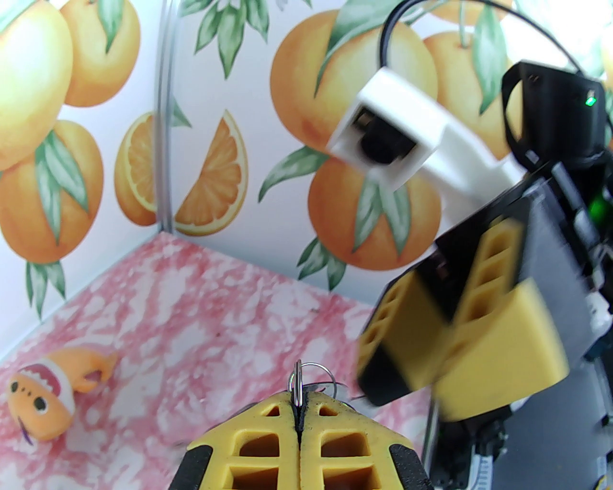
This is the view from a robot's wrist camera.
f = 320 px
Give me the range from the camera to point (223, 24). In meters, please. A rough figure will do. 0.53 metres
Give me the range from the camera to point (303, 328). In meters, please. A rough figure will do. 0.59 metres
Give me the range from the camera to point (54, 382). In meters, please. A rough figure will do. 0.31 metres
